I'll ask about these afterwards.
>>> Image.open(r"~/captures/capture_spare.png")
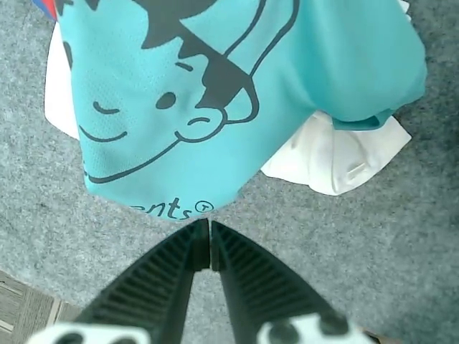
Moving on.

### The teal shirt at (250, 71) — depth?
~149 mm

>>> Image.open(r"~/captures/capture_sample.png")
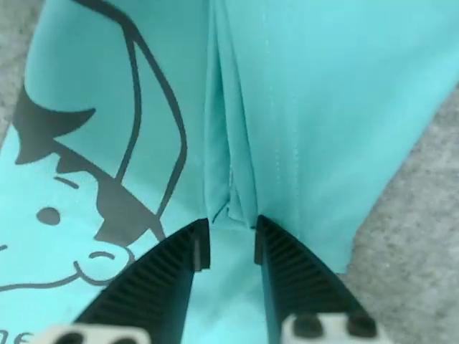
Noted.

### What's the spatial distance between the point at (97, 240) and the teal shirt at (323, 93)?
~112 mm

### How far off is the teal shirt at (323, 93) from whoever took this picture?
~112 mm

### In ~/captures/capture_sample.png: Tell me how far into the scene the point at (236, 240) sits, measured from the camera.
~134 mm

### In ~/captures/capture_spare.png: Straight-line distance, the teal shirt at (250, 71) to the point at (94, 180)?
~90 mm

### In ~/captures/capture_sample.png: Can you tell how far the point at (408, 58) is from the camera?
~108 mm

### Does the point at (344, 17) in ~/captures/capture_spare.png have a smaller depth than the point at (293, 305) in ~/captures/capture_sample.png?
Nope

